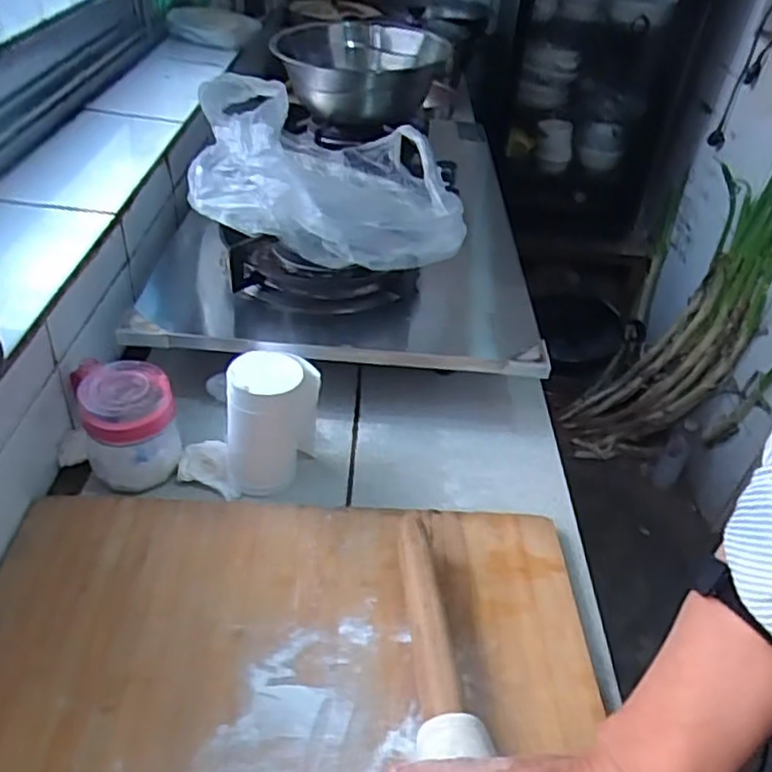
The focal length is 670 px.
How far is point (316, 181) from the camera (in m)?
0.698
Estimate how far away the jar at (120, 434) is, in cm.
62.5
